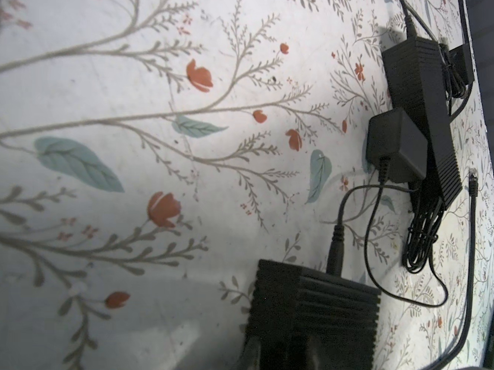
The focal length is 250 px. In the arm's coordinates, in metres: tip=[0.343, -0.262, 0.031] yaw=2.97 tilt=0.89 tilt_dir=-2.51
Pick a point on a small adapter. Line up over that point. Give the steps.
Small adapter: pixel (396, 139)
Going straight down, the gripper lands at: (280, 353)
Offset right in the image ~ 0.104 m
Offset up in the image ~ 0.105 m
Image right, in the arm's axes = (cos(yaw), sin(yaw)) = (cos(2.97), sin(2.97)) = (-0.985, 0.171)
Image up, in the arm's axes = (-sin(yaw), cos(yaw)) = (-0.171, -0.985)
Move = offset right * image right + offset up * image up = 0.104 * (-0.985, 0.171) + 0.105 * (-0.171, -0.985) = (-0.120, -0.086) m
Target = tip + move = (0.343, -0.262) + (-0.120, -0.086) = (0.223, -0.348) m
Length of the move = sqrt((-0.120)**2 + (-0.086)**2) = 0.148 m
Lined up before moving (within 0.02 m)? 0.148 >= 0.02, so no
